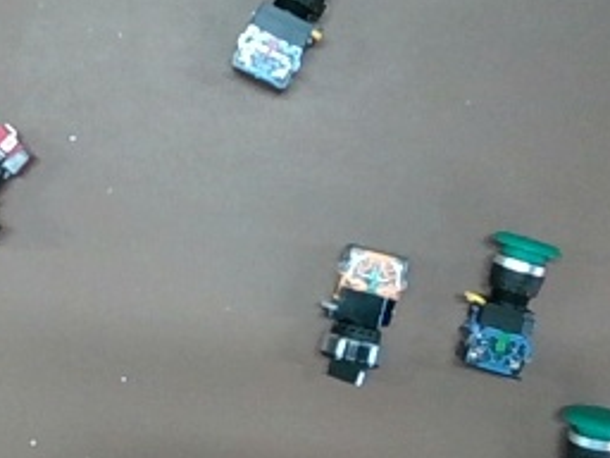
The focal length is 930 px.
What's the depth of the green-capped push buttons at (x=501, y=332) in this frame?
20.8 inches or so.
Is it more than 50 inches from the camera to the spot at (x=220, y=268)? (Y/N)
N
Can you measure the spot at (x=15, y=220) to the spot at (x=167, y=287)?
3.9 inches
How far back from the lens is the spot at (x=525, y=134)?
It's roughly 21.6 inches from the lens.
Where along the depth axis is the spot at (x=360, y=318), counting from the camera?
Close to 20.8 inches.
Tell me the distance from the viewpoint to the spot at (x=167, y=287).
It's 21.2 inches away.
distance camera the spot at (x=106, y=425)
Its depth is about 21.2 inches.
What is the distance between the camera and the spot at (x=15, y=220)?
The camera is 20.9 inches from the spot at (x=15, y=220).
